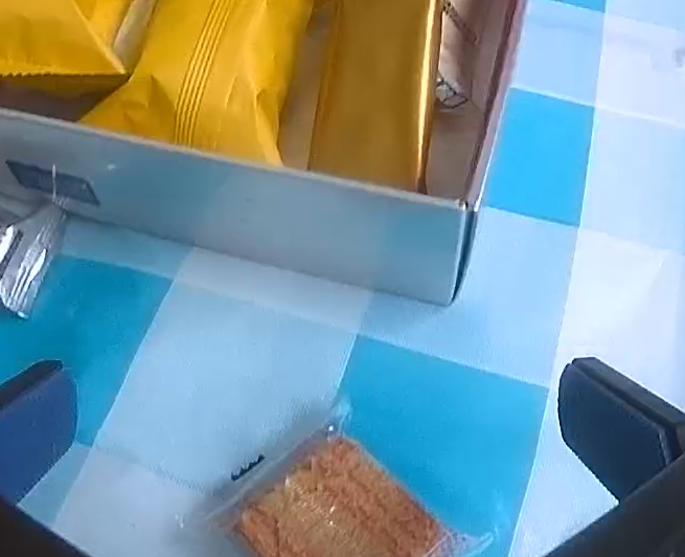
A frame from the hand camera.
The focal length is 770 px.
How far does the camera sit from pixel (120, 303)? No need to be exact.
=> 22 centimetres
i need the depth for pixel (544, 533)
No need to be exact.
=> 19 centimetres
So how far away from us is pixel (594, 307) in this picture? No need to be exact.
=> 22 centimetres
